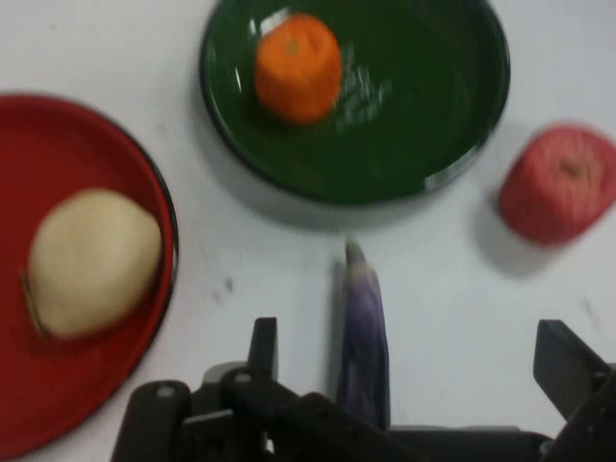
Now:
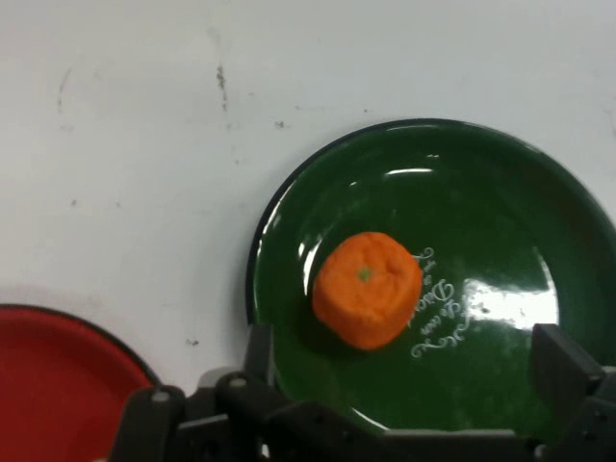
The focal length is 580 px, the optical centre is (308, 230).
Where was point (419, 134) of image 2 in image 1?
out of view
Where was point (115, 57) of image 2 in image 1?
out of view
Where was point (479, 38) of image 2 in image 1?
out of view
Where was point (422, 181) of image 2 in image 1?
out of view
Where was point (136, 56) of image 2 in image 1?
out of view
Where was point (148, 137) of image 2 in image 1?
out of view
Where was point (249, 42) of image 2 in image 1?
out of view
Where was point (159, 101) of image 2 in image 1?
out of view
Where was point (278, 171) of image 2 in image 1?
out of view
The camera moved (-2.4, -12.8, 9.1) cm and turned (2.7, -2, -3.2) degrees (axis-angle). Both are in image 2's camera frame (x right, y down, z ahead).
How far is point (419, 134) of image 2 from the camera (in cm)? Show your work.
Same point in image 1: out of view, so can't triangulate
Depth ≈ 38.7 cm
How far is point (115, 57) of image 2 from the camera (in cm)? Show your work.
Same point in image 1: out of view, so can't triangulate
Depth ≈ 43.4 cm
